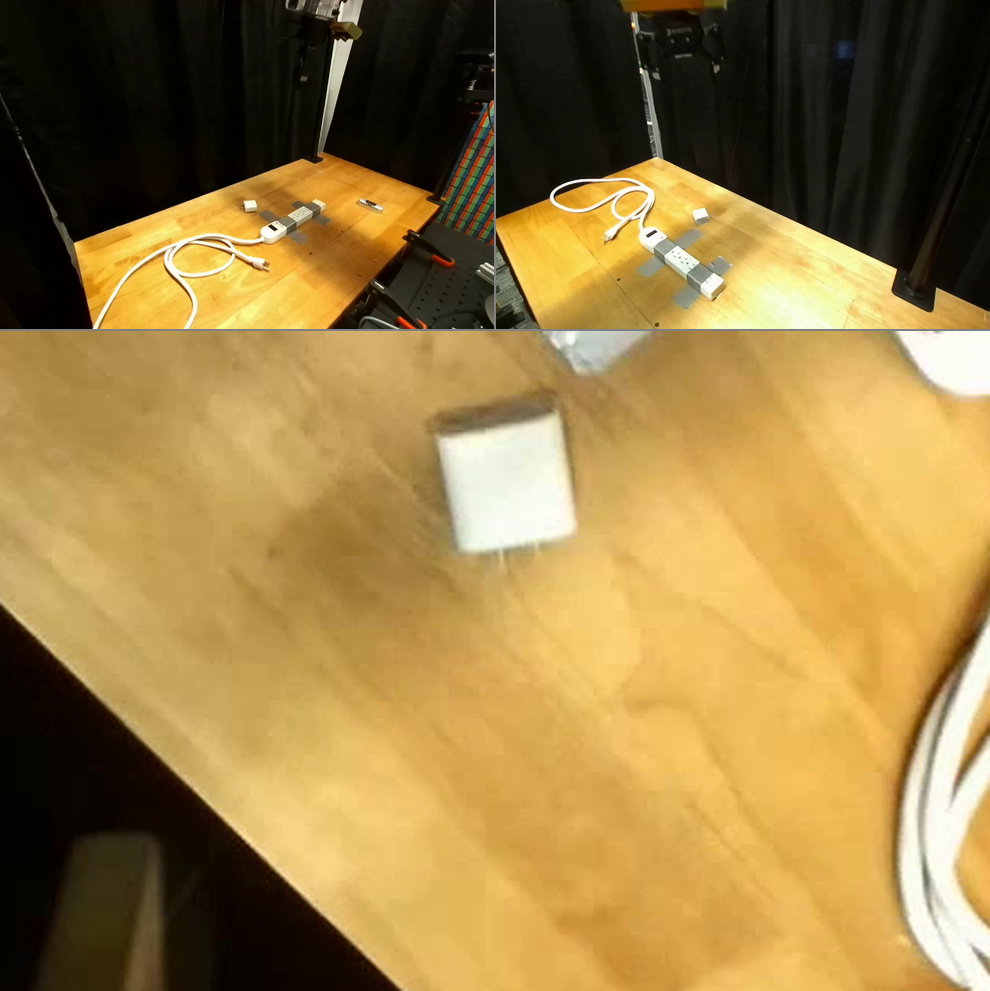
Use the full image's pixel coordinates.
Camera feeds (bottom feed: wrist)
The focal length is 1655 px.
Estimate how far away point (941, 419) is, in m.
0.549
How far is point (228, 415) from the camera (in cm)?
56.6
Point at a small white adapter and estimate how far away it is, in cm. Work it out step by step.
Pixel: (506, 478)
Edges: (496, 404), (517, 549)
Size in the image = sqrt((517 - 496)^2 + (549 - 404)^2) = 147 px
Real size: about 4.8 cm
Depth = focal length * real size / size in the image = 1655 * 4.8 / 147 = 54.0 cm
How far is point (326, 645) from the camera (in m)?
0.611
